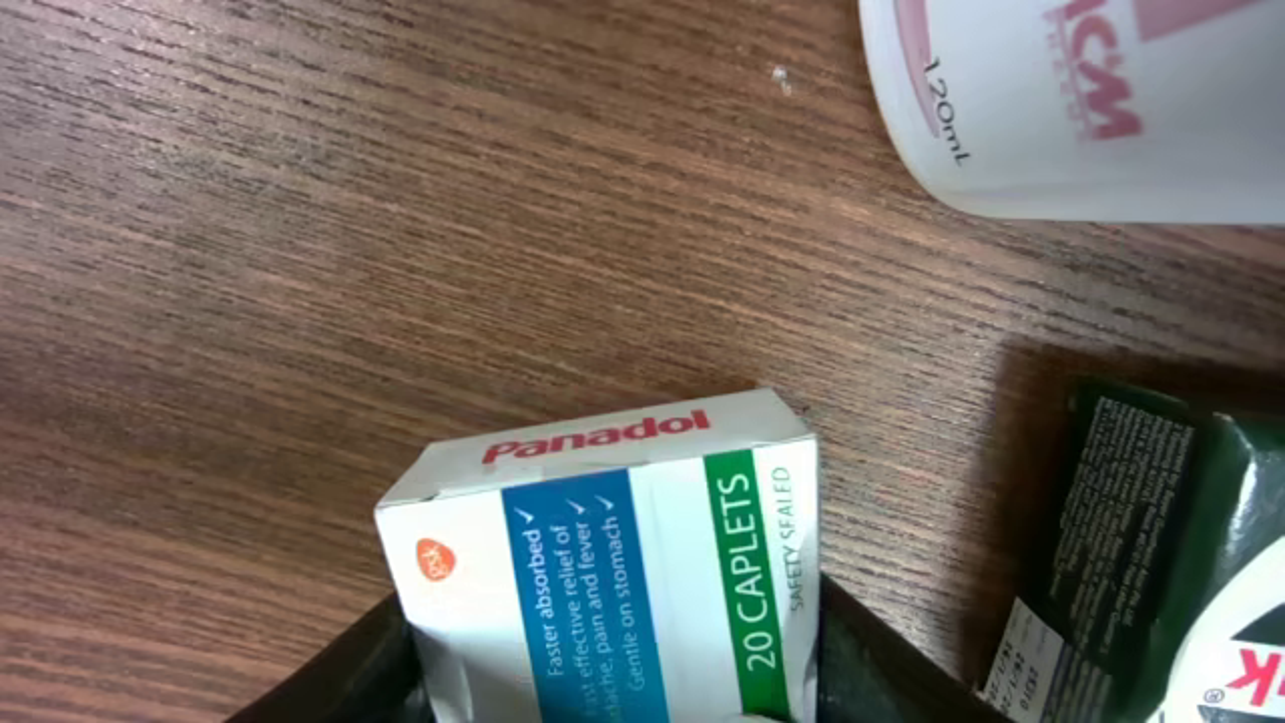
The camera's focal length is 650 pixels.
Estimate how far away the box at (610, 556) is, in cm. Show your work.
True size ≈ 4.8 cm
Edge pixels: (386, 556), (816, 556)
Apparent size = 816 − 386 = 430 px
Distance = focal length × true size / apparent size = 650 × 4.8 / 430 = 7.3 cm
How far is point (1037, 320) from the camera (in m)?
0.096
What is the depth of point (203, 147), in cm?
8.9
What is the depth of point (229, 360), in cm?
9.5
